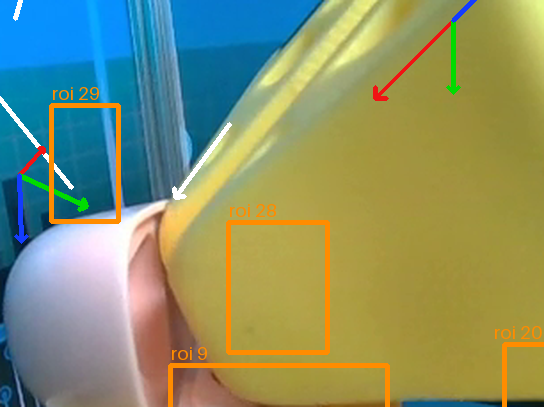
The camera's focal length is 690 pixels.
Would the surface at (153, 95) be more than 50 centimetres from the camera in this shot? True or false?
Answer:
true
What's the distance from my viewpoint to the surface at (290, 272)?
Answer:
5.3 centimetres
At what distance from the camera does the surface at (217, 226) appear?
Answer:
5.4 centimetres
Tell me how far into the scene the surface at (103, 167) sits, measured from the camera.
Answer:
81.2 centimetres
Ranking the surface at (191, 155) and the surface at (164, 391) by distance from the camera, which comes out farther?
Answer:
the surface at (191, 155)
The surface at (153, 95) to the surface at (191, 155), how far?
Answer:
8.8 centimetres
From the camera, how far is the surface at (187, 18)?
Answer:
83.7 centimetres
